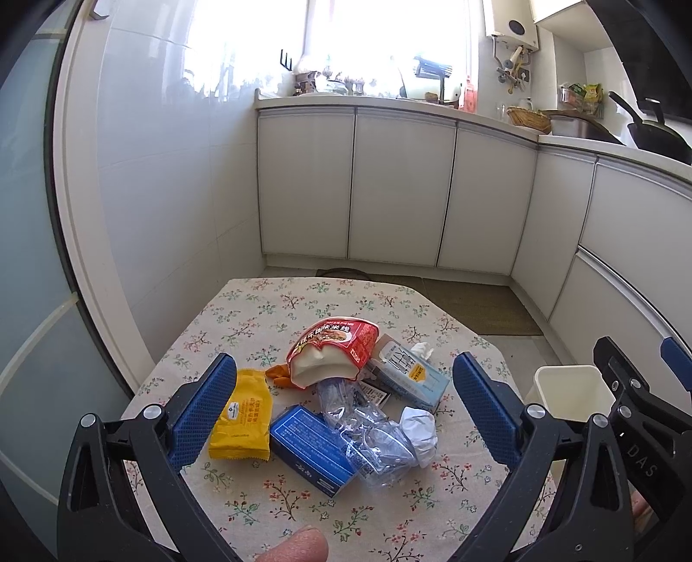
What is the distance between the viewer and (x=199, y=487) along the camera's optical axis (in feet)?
0.69

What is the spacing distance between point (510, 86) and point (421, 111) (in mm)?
993

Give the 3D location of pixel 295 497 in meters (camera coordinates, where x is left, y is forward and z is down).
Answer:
(0.057, 0.224, 0.243)

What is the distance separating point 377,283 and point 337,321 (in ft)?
0.92

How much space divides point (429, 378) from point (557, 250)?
0.86 m

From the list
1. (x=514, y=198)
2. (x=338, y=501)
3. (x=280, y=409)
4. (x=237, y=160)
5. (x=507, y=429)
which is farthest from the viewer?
(x=514, y=198)

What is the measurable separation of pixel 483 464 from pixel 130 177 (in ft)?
2.58

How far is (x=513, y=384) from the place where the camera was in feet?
1.23

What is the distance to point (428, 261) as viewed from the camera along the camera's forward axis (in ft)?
3.85

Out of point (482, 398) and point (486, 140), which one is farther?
point (486, 140)

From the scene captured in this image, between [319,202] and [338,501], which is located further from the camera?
[319,202]

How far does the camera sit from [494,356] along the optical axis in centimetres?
44.0

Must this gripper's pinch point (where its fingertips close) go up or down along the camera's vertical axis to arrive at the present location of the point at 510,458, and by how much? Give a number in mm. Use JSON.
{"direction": "down", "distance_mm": 18}

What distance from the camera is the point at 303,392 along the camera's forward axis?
1.207 ft

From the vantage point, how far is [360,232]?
3.723ft

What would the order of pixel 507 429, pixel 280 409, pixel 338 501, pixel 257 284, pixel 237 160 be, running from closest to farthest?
pixel 507 429, pixel 338 501, pixel 280 409, pixel 257 284, pixel 237 160

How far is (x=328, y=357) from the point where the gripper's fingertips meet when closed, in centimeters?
18.7

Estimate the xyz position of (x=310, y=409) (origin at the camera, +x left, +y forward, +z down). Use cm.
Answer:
(4.9, 34.1, 17.7)

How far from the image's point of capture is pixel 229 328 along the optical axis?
47.5 cm

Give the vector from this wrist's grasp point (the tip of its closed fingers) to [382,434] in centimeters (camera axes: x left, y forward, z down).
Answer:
(-4.1, 12.7, 13.2)

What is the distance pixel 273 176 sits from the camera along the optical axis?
3.410ft

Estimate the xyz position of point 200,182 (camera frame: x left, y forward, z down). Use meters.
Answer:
(0.424, 0.657, -0.291)

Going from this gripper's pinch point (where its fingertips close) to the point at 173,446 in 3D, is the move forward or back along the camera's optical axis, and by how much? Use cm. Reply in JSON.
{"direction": "back", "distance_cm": 7.5}

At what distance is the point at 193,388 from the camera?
0.254 ft

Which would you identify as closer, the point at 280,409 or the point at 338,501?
the point at 338,501

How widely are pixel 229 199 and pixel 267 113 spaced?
16.40 inches

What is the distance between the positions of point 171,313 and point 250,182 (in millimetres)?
632
